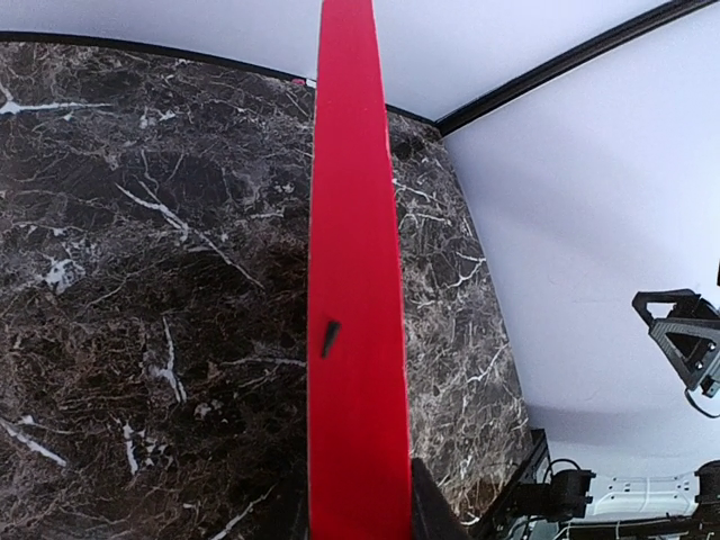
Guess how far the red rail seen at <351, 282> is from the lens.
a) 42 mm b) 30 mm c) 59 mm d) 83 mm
d)
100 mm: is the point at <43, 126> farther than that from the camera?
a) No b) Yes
b)
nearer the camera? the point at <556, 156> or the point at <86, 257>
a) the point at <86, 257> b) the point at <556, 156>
a)
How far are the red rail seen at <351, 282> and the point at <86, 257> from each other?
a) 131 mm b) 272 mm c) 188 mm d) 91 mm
b)
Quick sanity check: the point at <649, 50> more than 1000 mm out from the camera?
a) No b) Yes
a)
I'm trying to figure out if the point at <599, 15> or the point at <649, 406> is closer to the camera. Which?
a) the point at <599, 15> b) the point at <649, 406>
a)
